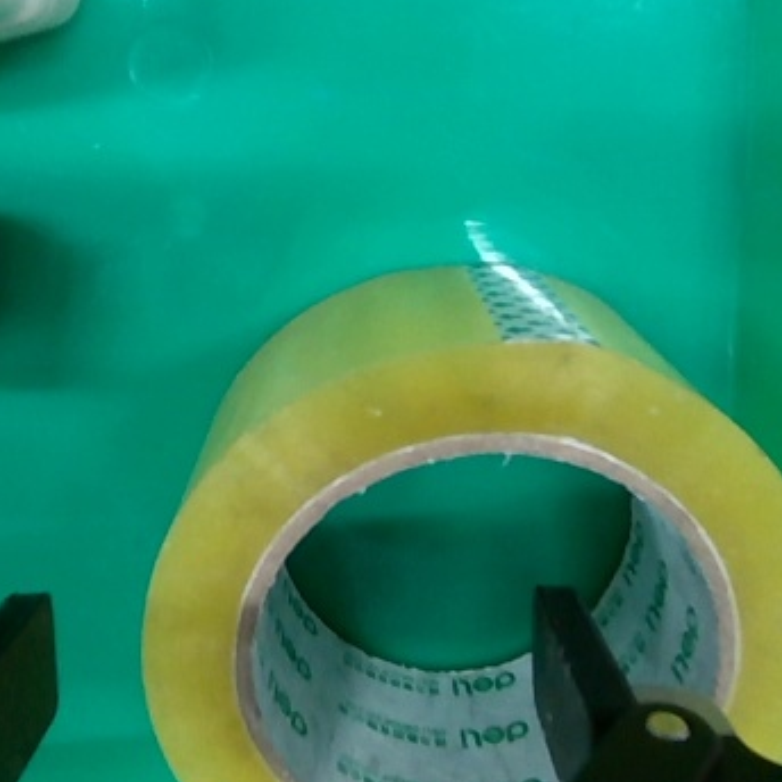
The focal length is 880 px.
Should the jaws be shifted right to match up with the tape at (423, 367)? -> yes
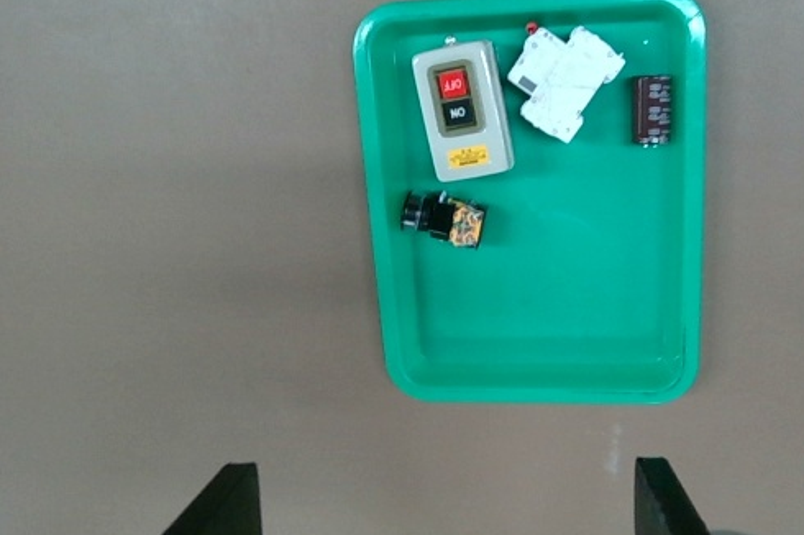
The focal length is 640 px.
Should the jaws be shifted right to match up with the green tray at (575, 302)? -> yes
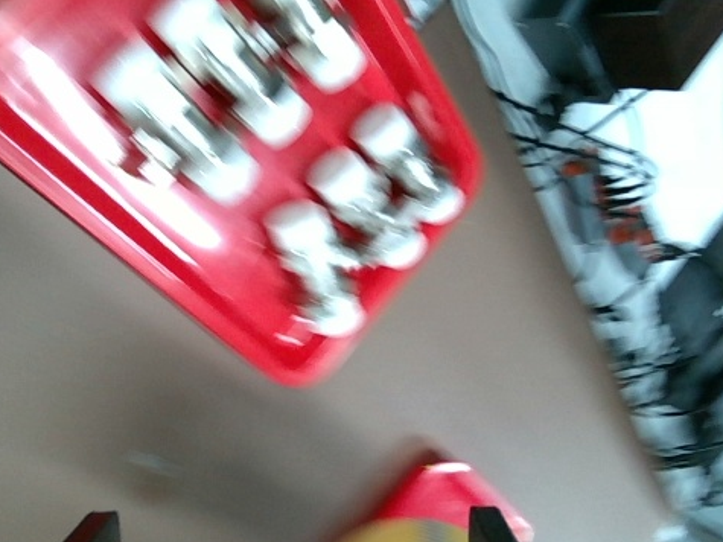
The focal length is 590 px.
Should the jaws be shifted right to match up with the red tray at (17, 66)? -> no
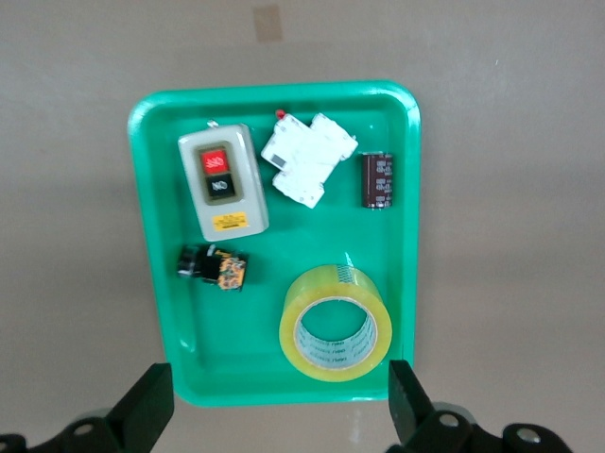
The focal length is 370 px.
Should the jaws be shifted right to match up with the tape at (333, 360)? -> yes
